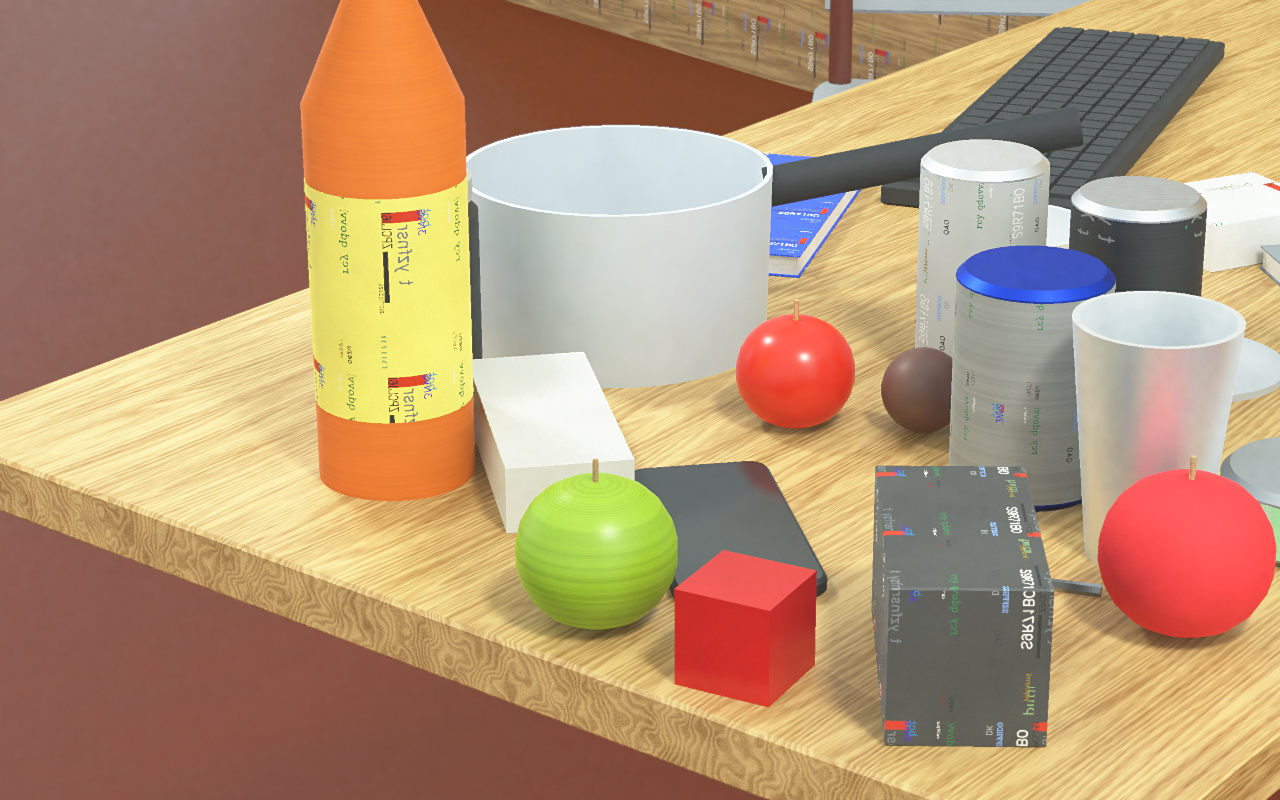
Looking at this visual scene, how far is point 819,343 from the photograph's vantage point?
1.40 m

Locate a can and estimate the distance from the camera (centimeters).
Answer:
(1021, 364), 130.1 centimeters

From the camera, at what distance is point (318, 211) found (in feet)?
4.30

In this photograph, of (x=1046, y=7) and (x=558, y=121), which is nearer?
(x=1046, y=7)

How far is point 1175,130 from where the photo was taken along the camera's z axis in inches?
76.04

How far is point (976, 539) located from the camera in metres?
1.14

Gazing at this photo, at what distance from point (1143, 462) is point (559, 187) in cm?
47.9

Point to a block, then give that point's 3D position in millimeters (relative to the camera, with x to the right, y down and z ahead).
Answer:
(542, 427), at (-46, 13, 1345)

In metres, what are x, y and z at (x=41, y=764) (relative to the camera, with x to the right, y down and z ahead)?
(-0.593, 0.361, 2.806)

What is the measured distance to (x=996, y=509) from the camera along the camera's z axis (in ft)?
3.81

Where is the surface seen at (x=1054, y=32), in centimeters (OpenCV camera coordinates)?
(31.2, -27.6, 213.0)

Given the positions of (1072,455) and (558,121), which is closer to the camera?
(1072,455)

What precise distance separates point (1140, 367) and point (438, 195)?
0.33m

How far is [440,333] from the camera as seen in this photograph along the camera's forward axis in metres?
1.33

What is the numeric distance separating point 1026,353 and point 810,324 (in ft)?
0.48

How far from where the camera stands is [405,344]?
1320 mm

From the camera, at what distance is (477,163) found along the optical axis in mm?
1556

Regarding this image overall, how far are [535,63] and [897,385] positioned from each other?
13.115 feet

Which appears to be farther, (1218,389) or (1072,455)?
(1072,455)
